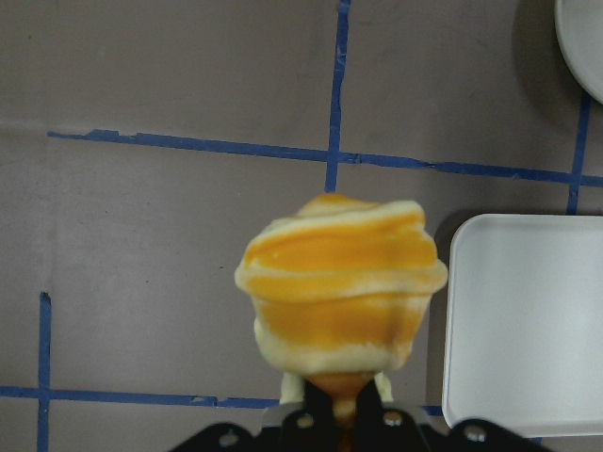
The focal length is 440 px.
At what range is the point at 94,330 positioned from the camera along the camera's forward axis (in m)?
0.399

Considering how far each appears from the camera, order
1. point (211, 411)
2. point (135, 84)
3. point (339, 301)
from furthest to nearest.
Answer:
point (211, 411), point (135, 84), point (339, 301)

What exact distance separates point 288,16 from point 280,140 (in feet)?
0.354

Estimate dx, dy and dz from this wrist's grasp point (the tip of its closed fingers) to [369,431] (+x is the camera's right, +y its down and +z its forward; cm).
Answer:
(0.5, -0.6, -5.0)

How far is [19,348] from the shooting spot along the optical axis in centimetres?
39.5

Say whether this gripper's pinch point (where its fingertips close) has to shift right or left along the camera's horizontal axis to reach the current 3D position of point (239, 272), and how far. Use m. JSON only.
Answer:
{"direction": "left", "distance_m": 0.032}

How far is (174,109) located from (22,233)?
173mm

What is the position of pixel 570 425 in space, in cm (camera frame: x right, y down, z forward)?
(27.1, 20.3, 44.2)

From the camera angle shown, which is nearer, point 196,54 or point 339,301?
point 339,301

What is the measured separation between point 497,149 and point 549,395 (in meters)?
0.252

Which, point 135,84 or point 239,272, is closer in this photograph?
point 239,272

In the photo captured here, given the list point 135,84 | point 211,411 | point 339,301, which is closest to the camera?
point 339,301

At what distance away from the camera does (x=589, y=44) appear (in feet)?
1.318

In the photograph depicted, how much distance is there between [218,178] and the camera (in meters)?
0.393

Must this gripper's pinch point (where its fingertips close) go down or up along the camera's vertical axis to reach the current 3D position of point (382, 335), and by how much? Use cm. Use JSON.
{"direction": "up", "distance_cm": 2.7}

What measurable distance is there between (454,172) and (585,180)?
0.431 feet

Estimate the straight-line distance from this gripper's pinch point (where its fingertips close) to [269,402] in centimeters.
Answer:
28.4

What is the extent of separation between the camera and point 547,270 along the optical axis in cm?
42.5

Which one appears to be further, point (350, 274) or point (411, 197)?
point (411, 197)

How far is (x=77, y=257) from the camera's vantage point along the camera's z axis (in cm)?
39.0

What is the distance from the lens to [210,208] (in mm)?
395

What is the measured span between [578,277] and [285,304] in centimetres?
41.3

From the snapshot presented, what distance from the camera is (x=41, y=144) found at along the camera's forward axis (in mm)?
377

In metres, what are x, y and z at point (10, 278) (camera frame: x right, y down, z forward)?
(-0.260, 0.046, 0.387)

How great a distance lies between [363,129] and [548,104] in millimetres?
179

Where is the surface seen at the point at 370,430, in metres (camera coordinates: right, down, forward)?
(0.017, 0.051, 0.110)

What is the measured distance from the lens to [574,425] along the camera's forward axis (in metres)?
0.442
